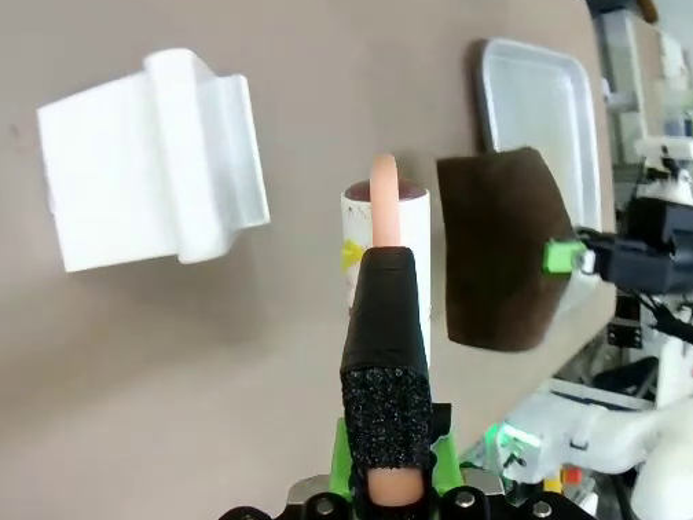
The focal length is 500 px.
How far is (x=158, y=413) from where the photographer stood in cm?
32.3

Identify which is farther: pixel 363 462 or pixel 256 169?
pixel 256 169

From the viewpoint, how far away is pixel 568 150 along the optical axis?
0.687m

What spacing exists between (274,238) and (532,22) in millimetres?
508

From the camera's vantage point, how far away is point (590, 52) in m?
0.749

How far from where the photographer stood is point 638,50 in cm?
144.5

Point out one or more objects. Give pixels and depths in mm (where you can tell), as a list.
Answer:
- white roll [415,240]
- stand [154,161]: 251 mm
- handle [387,388]: 107 mm

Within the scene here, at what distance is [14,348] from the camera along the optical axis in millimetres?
257

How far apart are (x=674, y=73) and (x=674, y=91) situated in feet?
0.729

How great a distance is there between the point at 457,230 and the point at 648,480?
558 millimetres

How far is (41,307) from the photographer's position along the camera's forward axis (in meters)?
0.268

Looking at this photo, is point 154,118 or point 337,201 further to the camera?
point 337,201

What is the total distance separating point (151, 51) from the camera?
0.987ft

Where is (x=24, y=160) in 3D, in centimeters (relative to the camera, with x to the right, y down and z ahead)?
(-19.4, -6.2, 25.4)

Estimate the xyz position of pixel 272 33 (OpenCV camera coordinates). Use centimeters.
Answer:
(-5.7, -17.7, 36.1)

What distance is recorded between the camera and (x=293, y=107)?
37.9 cm

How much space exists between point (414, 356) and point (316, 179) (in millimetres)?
303
